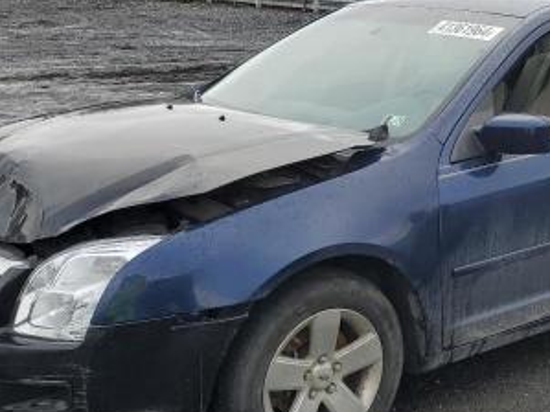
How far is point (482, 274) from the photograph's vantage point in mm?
3584

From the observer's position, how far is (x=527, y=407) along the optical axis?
3.78 metres

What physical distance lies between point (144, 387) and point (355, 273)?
2.73 ft

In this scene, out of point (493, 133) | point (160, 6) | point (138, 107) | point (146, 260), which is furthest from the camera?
point (160, 6)

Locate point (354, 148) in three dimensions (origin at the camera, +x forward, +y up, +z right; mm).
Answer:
(3391, 207, 284)

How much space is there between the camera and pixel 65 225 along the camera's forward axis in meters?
3.04

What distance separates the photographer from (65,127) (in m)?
3.92

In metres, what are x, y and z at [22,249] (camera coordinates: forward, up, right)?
(3.17, -0.14, -0.81)

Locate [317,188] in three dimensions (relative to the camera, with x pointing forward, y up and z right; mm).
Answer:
(3212, 59, 144)

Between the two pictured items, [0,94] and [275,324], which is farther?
[0,94]

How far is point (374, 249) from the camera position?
3.25 m

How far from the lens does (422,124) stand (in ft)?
11.8

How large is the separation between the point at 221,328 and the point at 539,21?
1.98 m

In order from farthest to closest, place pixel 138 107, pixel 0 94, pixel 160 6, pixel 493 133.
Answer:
pixel 160 6, pixel 0 94, pixel 138 107, pixel 493 133

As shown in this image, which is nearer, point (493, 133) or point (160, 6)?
point (493, 133)

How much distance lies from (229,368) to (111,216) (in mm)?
619

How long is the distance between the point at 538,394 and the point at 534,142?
114 centimetres

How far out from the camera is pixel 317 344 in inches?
127

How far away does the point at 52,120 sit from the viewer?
164 inches

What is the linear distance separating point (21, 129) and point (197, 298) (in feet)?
4.78

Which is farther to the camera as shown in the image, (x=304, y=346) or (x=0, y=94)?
(x=0, y=94)

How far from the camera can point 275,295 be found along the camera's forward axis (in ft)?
10.2

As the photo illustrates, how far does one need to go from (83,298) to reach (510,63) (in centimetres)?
195
